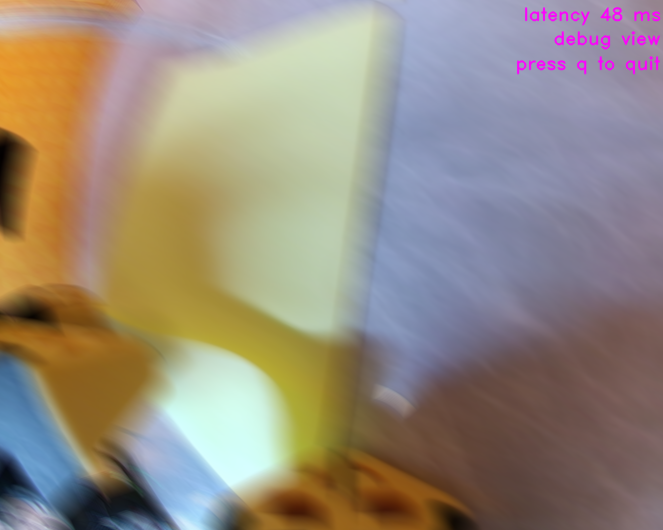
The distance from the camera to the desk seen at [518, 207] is 2.3 inches.
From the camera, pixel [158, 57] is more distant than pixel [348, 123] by 3.6 inches.
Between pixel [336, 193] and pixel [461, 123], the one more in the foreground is pixel [461, 123].
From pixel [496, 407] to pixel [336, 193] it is 2.4 inches.
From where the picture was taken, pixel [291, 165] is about 3.6 inches away.
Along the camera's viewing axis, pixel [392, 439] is 3.2 inches out.
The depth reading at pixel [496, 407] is 2.5 inches.
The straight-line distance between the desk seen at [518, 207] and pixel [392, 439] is 2.4 inches.
